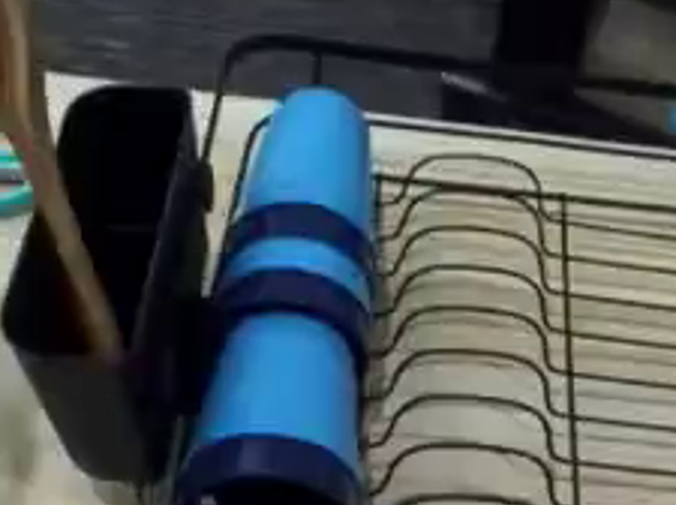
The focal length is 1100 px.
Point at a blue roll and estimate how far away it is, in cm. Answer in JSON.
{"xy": [271, 461], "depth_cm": 43.5}
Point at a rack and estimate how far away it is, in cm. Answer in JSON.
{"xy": [644, 353], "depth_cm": 61.5}
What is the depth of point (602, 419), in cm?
58.5
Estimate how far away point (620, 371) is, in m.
0.61
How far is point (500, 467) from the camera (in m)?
0.56
